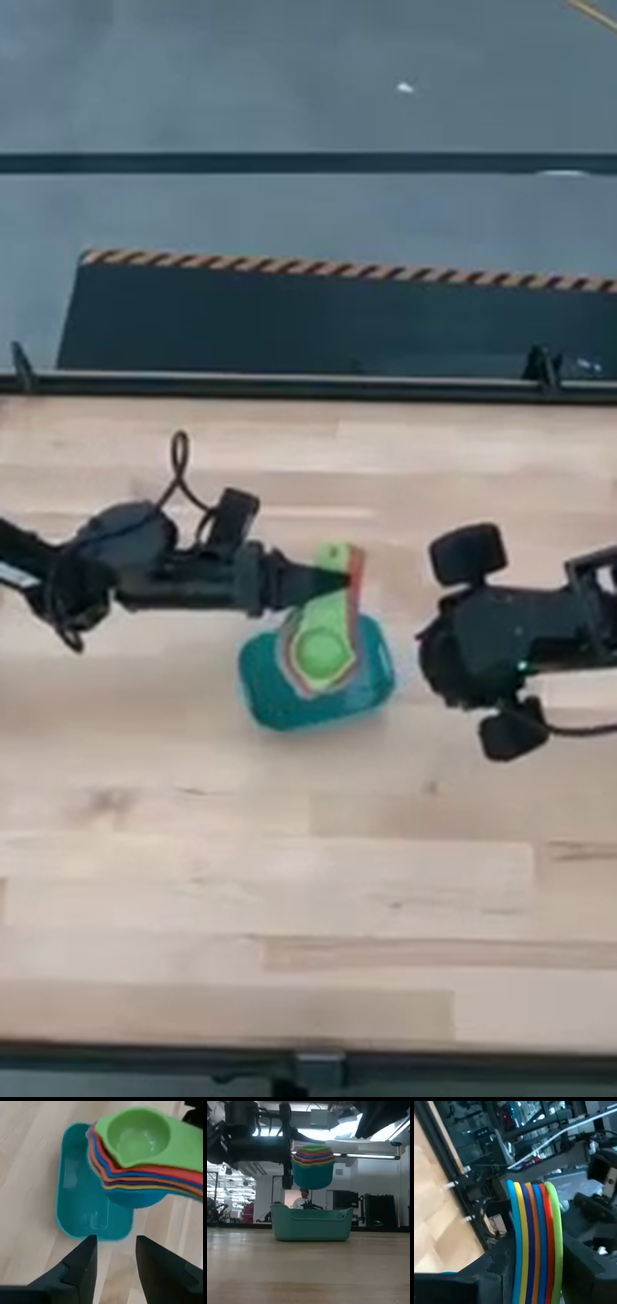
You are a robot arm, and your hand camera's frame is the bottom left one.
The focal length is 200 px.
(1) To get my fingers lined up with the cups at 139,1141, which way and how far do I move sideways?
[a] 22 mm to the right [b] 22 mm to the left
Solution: a
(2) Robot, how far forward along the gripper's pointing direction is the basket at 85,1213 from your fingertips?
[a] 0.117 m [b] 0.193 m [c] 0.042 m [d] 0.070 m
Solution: b
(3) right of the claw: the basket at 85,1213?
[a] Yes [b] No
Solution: b
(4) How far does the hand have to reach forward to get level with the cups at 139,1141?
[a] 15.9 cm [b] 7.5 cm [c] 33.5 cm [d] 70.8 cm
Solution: b
